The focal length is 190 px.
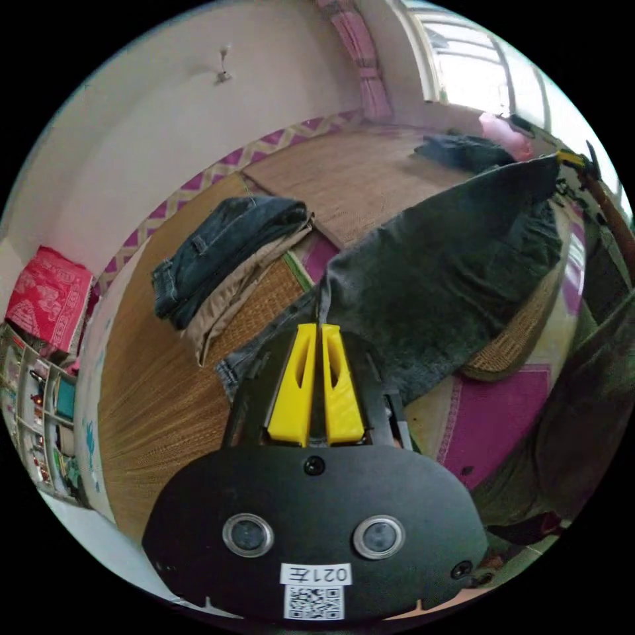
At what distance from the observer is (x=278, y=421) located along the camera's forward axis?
2.55 inches

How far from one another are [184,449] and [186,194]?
204.0 centimetres

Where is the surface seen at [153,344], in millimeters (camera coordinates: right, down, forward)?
(-467, 59, 397)

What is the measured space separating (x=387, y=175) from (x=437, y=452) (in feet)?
2.418

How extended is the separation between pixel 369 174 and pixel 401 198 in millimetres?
230

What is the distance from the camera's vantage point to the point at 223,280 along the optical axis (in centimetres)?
32.3

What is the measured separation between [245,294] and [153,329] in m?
0.369

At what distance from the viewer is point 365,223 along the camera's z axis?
0.388 metres

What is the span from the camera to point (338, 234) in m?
0.387

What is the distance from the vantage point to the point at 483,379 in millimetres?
190

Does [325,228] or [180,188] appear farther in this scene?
[180,188]

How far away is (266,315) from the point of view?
0.322 metres

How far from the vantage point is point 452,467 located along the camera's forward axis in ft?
0.519

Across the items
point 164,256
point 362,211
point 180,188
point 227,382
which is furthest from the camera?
point 180,188

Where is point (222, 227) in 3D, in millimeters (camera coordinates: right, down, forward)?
(-244, -237, 392)

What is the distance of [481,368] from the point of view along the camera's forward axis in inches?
7.64

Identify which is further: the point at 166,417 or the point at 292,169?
the point at 292,169

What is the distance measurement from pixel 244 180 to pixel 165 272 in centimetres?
101.1

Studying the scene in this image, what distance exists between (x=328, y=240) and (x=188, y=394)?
433 millimetres

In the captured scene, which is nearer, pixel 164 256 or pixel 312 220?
pixel 312 220

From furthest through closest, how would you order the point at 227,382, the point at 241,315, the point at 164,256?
the point at 164,256 > the point at 241,315 > the point at 227,382

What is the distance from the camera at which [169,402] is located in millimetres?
292

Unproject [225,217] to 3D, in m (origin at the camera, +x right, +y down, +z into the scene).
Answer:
(-0.254, -0.279, 0.413)
